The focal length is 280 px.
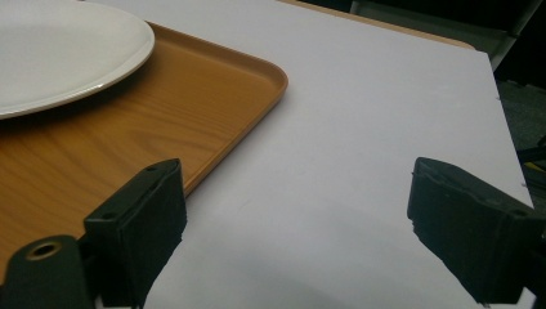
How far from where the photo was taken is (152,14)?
0.33m

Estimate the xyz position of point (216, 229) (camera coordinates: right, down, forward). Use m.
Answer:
(-0.028, 0.038, 0.142)

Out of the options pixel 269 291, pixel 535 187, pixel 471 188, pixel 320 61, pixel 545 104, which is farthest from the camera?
pixel 545 104

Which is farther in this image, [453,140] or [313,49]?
[313,49]

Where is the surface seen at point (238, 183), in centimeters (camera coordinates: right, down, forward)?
(-1.9, 1.7, 16.5)

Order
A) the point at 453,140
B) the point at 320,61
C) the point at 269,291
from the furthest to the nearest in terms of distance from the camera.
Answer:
the point at 320,61 → the point at 453,140 → the point at 269,291

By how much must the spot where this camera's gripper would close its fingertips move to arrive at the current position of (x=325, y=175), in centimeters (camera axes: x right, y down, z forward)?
(2.5, 0.5, 6.7)

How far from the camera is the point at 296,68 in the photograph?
278 millimetres

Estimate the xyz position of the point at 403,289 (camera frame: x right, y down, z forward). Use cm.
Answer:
(6.3, 6.4, 13.2)

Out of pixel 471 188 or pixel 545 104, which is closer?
pixel 471 188

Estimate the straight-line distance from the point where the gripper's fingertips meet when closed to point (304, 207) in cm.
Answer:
5.2

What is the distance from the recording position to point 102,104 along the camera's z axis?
0.650ft

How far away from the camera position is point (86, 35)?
0.26m

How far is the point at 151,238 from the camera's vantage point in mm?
69

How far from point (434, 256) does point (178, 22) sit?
1.104 feet

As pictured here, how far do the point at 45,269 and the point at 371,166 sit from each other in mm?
178

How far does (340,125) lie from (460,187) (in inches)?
5.88

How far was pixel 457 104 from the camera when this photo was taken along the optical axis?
0.27 m

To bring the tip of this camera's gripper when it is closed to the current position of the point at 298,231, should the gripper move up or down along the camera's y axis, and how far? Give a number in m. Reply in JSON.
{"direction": "down", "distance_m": 0.032}

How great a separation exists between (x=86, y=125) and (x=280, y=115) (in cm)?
13.3

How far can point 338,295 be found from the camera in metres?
0.13

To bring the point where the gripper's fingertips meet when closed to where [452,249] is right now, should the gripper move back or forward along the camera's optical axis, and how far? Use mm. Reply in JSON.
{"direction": "back", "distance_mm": 36}

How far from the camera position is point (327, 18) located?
40.0 cm

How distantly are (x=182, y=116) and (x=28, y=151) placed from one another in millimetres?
90

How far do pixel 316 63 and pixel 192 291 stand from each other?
0.804 ft

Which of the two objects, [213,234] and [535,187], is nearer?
[213,234]

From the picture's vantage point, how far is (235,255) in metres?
0.13
